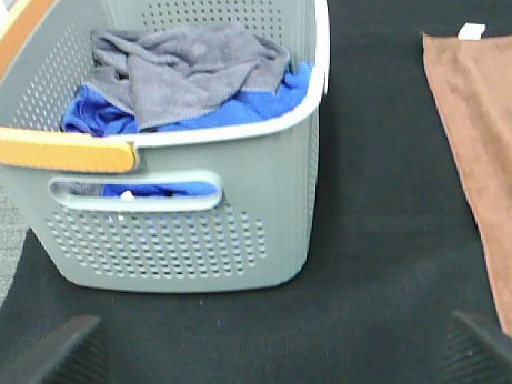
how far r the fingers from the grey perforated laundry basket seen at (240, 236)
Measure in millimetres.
300 mm
